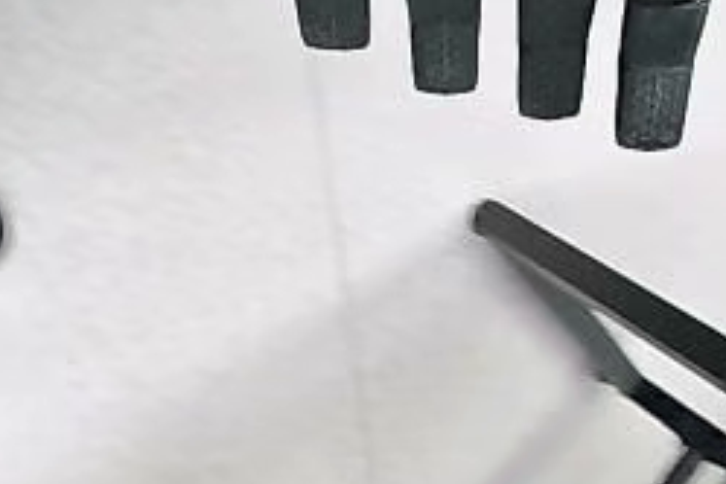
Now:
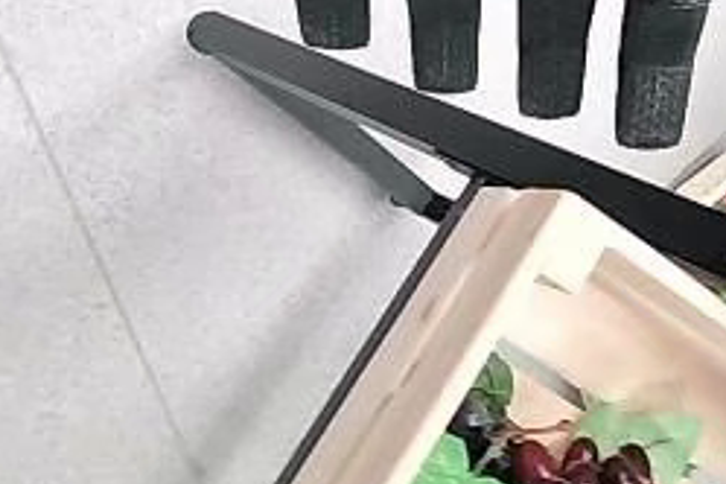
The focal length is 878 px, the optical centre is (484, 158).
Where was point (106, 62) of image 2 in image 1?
[406, 240]
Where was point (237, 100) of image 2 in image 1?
[496, 277]
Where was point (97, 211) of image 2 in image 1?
[371, 367]
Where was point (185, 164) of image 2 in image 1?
[445, 331]
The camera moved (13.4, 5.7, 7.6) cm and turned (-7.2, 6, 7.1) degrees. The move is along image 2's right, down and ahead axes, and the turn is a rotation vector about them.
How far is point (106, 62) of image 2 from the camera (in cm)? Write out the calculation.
Match in image 1: (406, 240)
Lens distortion: small
Without the rotation = (406, 240) rotated by (7.2, -6, -7.1) degrees = (317, 145)
Disparity in x = 317 − 106 = 211 px
Pixels from centre = 317 − 484 = -167 px
Depth = (focal length × move right − pixels from centre × move ahead) / disparity = (878 × 13.4 − (-167) × 7.6) / 211 = (11765.2 − (-1269.2)) / 211 = 13034.4 / 211 = 61.8 cm
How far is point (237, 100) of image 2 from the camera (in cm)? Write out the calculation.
Match in image 1: (496, 277)
Lens distortion: small
Without the rotation = (496, 277) rotated by (7.2, -6, -7.1) degrees = (412, 170)
Disparity in x = 412 − 237 = 175 px
Pixels from centre = 412 − 484 = -72 px
Depth = (focal length × move right − pixels from centre × move ahead) / disparity = (878 × 13.4 − (-72) × 7.6) / 175 = (11765.2 − (-547.2)) / 175 = 12312.4 / 175 = 70.4 cm
